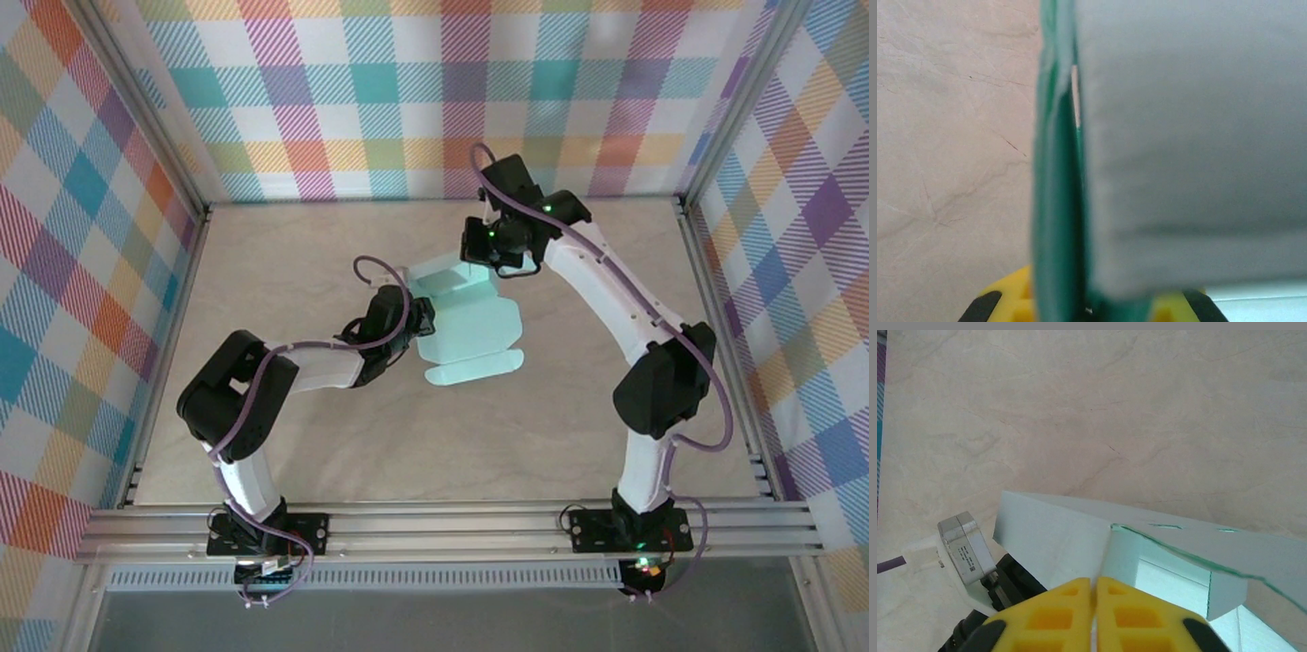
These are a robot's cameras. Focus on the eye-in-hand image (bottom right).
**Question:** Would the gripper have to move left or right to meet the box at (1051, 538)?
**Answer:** left

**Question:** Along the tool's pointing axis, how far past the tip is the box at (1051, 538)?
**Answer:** 1.8 inches

